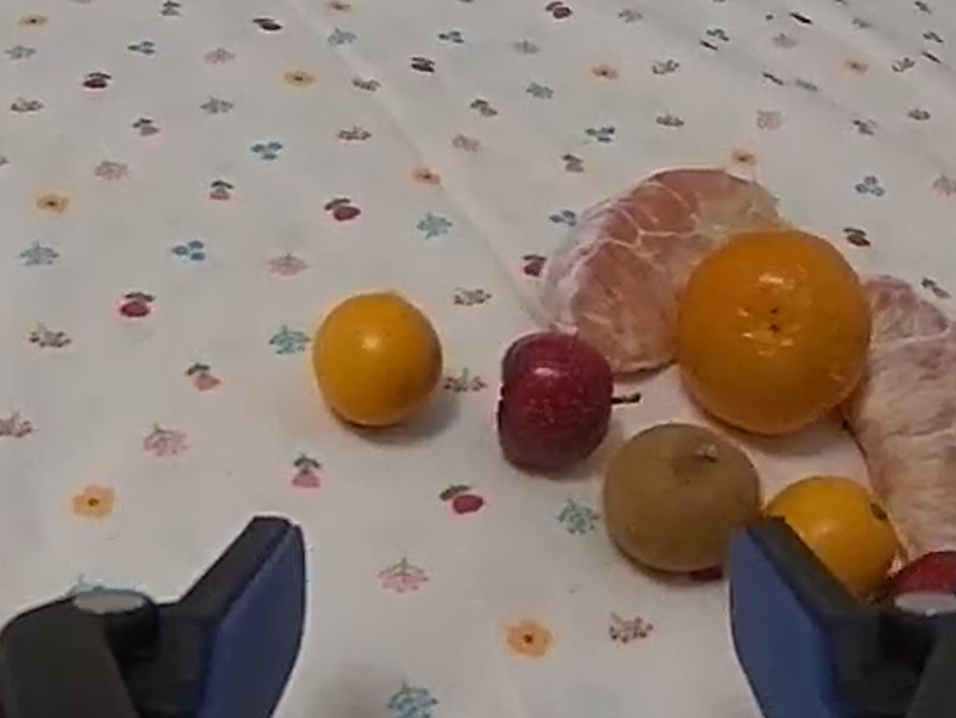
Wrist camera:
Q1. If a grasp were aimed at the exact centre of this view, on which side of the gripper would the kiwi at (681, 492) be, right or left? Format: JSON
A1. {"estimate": "right"}

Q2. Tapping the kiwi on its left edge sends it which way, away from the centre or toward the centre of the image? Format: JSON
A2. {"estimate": "away from the centre"}

